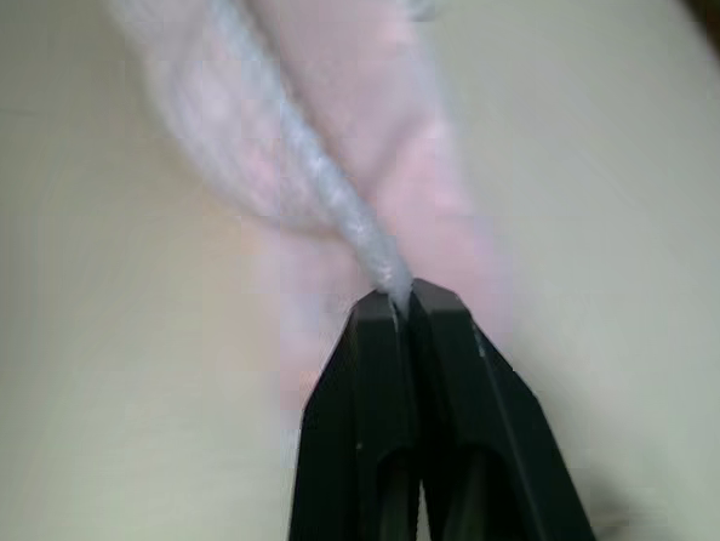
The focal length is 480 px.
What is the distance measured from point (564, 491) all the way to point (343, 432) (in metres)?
0.03

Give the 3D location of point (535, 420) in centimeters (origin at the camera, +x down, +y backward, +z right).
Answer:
(2.0, -6.3, 2.3)

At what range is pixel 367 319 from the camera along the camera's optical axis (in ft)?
0.25

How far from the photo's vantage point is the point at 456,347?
6.9 centimetres

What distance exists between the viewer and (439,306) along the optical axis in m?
0.08

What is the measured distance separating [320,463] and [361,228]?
2.04 inches

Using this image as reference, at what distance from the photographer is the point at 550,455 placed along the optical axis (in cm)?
6.0

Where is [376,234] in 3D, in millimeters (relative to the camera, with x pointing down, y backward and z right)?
(-7, -99, 3)

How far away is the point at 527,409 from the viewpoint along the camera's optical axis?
2.52 inches

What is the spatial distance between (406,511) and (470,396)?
1.7 centimetres

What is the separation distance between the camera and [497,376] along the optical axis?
68 millimetres

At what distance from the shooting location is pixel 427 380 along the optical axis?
0.229 ft

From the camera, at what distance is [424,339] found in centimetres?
7.4

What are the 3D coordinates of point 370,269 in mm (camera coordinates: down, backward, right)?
(0, -95, 2)

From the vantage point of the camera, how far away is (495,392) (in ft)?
0.21
